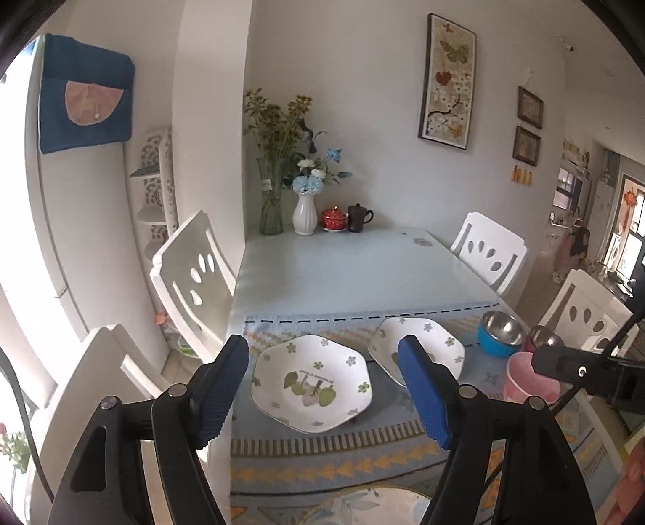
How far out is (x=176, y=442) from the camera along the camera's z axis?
4.9cm

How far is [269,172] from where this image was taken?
0.86 m

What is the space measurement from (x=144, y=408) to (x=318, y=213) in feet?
3.28

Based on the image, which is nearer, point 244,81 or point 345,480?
point 345,480

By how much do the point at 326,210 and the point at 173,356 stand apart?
1.16 m

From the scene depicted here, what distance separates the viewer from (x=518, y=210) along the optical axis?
1.19m

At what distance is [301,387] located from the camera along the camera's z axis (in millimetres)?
382

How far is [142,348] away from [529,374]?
1.42 m

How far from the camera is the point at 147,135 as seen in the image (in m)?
0.75

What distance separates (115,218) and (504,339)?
1.31 metres

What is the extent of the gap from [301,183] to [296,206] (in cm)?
10.7

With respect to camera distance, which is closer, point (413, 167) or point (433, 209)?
point (413, 167)

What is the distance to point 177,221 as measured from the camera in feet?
2.58

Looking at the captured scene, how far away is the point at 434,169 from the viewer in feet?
3.37

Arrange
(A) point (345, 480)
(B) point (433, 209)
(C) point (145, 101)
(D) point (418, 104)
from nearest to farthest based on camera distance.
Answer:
(A) point (345, 480) → (C) point (145, 101) → (D) point (418, 104) → (B) point (433, 209)

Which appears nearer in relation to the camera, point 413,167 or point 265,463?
point 265,463

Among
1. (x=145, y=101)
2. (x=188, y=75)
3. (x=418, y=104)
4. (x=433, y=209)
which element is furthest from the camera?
(x=433, y=209)

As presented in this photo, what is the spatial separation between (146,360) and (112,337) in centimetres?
7.6

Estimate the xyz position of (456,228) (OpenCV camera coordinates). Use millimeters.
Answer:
(679, -176, 1185)

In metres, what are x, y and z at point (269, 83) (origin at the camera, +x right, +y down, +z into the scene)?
(-0.191, -0.659, 0.771)

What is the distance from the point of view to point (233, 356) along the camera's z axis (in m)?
0.10

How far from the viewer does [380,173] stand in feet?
3.29

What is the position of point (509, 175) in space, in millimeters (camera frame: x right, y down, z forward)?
(1015, -482, 1082)
